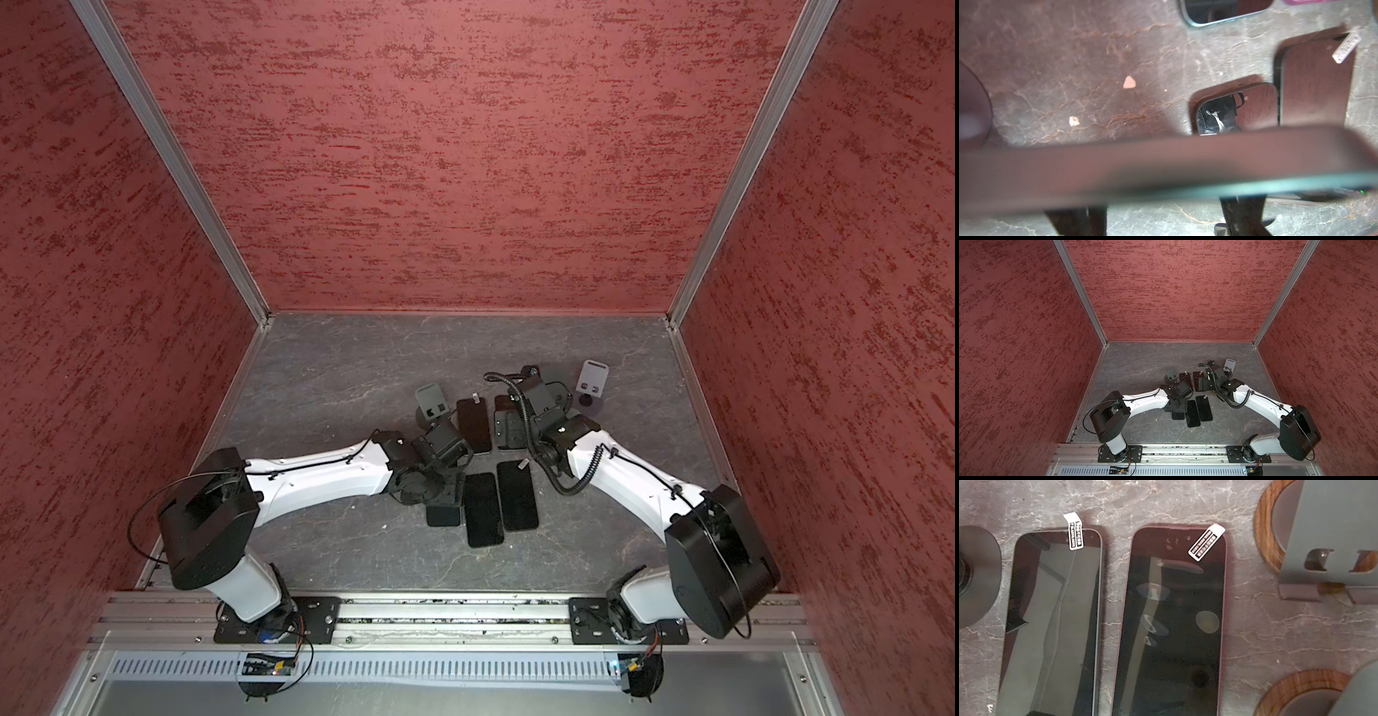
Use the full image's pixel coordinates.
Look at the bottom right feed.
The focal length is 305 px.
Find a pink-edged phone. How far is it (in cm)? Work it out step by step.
Position in the image: (1169, 645)
Edge pixels: (1121, 632), (1221, 643)
Span in pixels = √((1221 - 1121)² + (643 - 632)²) = 101 px
Actual span ≈ 6.9 cm
Depth = focal length · actual span / span in pixels = 305 · 6.9 / 101 = 20.8 cm
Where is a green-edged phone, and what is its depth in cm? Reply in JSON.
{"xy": [1049, 641], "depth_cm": 22.0}
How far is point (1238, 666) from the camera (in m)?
0.209
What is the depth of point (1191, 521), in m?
0.236
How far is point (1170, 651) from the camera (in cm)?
20.7
